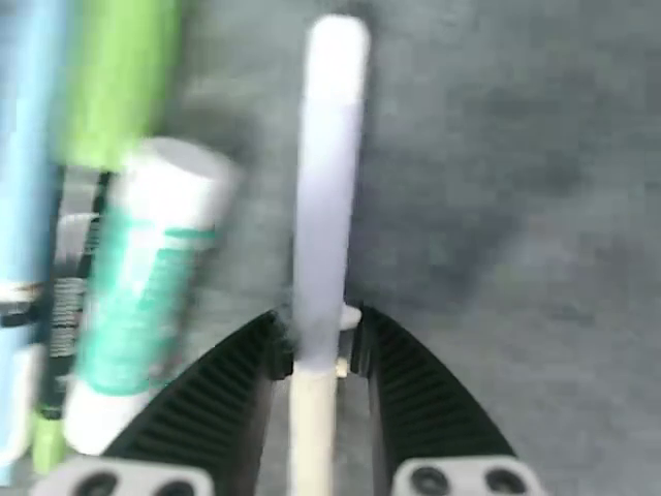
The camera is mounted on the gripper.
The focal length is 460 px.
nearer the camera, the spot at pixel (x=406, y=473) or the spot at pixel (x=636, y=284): spot at pixel (x=406, y=473)
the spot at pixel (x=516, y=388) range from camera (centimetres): 13.1
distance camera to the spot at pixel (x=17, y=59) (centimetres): 9.6
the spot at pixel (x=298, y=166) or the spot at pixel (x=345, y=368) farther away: spot at pixel (x=345, y=368)
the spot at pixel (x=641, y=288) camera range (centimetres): 11.7
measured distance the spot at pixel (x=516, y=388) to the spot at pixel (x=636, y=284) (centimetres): 4.1
